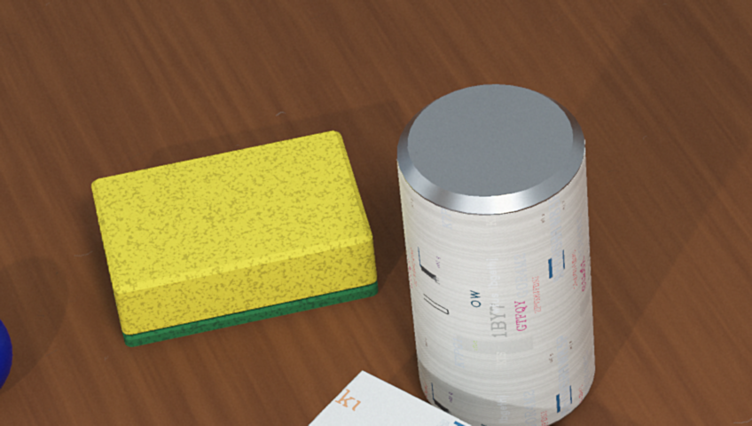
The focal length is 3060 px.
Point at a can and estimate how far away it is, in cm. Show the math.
Position in the image: (498, 255)
Edges: (407, 260), (588, 251)
Size in the image = sqrt((588 - 407)**2 + (260 - 251)**2) = 181 px
Actual size ~ 6.5 cm
Depth = focal length * actual size / size in the image = 3060 * 6.5 / 181 = 109.9 cm
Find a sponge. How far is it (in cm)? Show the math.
Position in the image: (235, 238)
Edges: (107, 264), (364, 210)
Size in the image = sqrt((364 - 107)**2 + (264 - 210)**2) = 263 px
Actual size ~ 10.1 cm
Depth = focal length * actual size / size in the image = 3060 * 10.1 / 263 = 117.5 cm
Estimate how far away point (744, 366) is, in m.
1.147
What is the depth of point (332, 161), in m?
1.199
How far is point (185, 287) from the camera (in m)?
1.164
